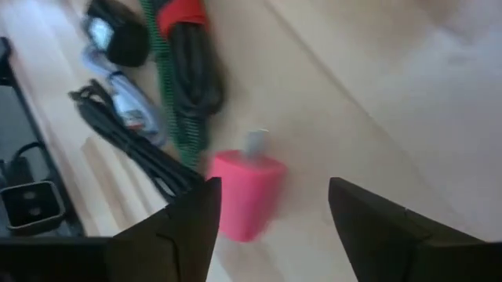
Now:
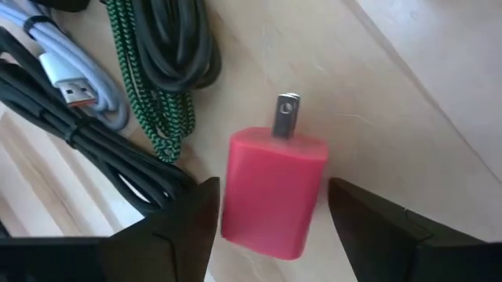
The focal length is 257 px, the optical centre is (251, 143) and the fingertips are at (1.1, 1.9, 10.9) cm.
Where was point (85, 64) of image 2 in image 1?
[141, 101]
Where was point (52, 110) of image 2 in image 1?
[118, 132]
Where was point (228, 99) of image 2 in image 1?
[233, 123]
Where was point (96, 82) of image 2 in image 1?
[147, 113]
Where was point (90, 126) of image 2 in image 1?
[140, 142]
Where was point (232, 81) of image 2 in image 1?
[235, 110]
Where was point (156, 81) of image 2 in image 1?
[182, 111]
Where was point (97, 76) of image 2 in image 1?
[148, 109]
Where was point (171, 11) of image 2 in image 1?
[191, 66]
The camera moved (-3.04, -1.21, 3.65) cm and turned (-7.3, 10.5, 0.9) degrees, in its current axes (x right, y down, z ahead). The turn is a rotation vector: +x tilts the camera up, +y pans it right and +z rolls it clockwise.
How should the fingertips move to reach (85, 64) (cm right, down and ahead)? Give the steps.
Match in image 1: (141, 101)
Lens distortion: small
Without the rotation = (141, 101) rotated by (7.3, -10.5, -0.9) degrees = (74, 62)
Shift in x = 74 - 85 = -11 px
Pixels from centre = 74 - 251 = -177 px
Depth = (focal length * move right - pixels from centre * move ahead) / shift = (257 * (-3.04) - (-177) * 3.65) / (-11) = (-781.28 - (-646.05)) / (-11) = -135.23 / (-11) = 12.3 cm
Right of the camera ≈ -8.1 cm
Down from the camera ≈ -3.9 cm
From the fingertips = (right, down, depth) - fingertips = (-8.1, -3.9, 12.3) - (1.1, 1.9, 10.9) = (-9.2, -5.8, 1.4) cm
Between the fingers? no
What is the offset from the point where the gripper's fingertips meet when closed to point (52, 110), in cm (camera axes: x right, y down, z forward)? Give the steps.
Match in image 1: (118, 132)
Lens distortion: small
Without the rotation = (118, 132) rotated by (7.3, -10.5, -0.9) degrees = (48, 98)
Shift in y = 98 - 110 = -12 px
Pixels from centre = 98 - 143 = -45 px
Depth = (focal length * move down - pixels from centre * move ahead) / shift = (257 * (-1.21) - (-45) * 3.65) / (-12) = (-310.97 - (-164.25)) / (-12) = -146.72 / (-12) = 12.2 cm
Right of the camera ≈ -9.6 cm
Down from the camera ≈ -1.6 cm
From the fingertips = (right, down, depth) - fingertips = (-9.6, -1.6, 12.2) - (1.1, 1.9, 10.9) = (-10.7, -3.5, 1.3) cm
Between the fingers? no
